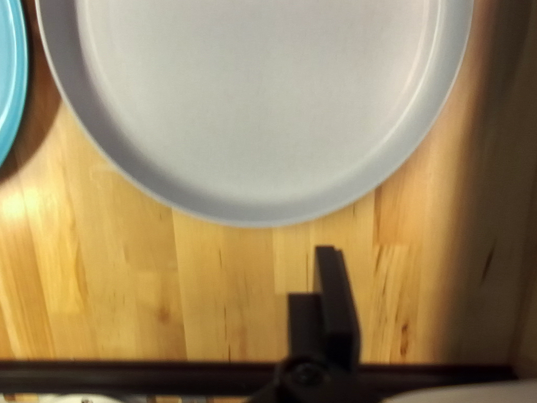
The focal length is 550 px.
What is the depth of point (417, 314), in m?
0.408
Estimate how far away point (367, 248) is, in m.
0.390
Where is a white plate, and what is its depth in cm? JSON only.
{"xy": [255, 103], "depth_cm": 35.4}
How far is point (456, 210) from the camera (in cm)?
37.6
